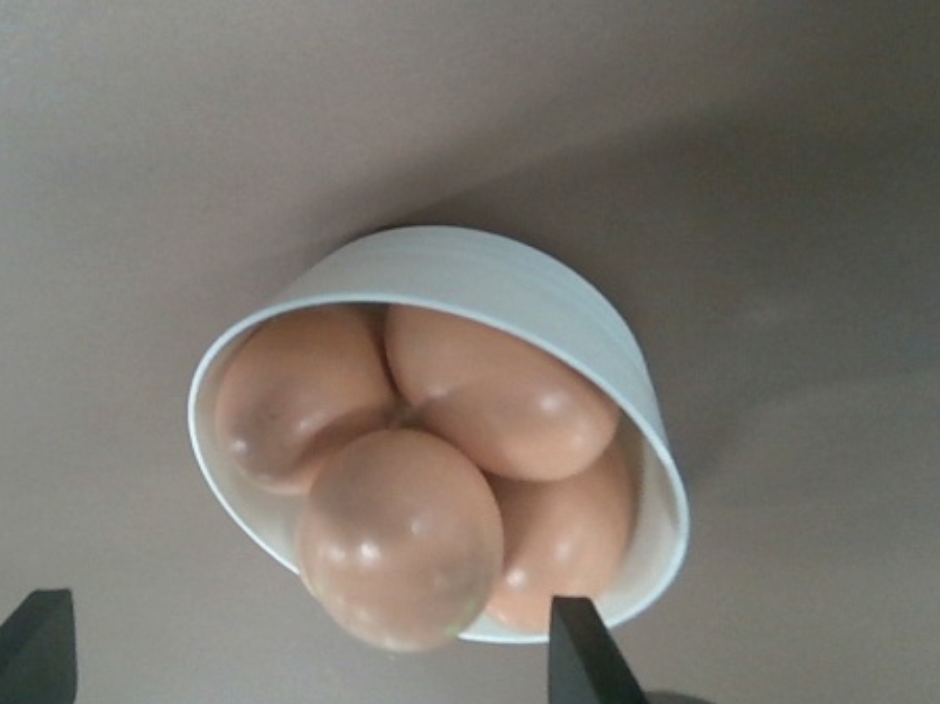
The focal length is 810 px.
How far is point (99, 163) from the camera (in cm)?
22.0
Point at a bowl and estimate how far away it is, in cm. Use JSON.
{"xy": [481, 276], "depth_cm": 16.5}
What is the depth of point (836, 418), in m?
0.198
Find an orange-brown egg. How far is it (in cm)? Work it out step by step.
Location: (306, 385)
Edge pixels: (228, 454), (379, 328)
Span in the image = sqrt((379 - 228)^2 + (454 - 328)^2) = 197 px
Physical span ≈ 4.6 cm
Distance from the camera = focal length * physical span / span in the image = 810 * 4.6 / 197 = 18.9 cm
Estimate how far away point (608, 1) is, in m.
0.154
